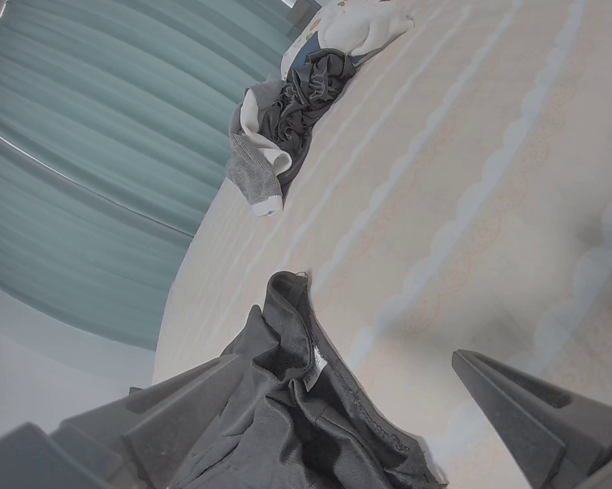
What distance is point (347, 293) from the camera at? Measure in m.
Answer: 0.173 metres.
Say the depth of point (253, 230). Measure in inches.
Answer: 16.4 inches.
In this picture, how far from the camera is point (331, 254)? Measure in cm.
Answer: 20.7 centimetres.
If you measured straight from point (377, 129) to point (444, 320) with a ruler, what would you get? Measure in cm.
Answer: 20.6 centimetres.
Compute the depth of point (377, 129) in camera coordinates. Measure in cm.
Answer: 22.6 centimetres.
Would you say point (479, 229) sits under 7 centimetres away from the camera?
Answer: No.
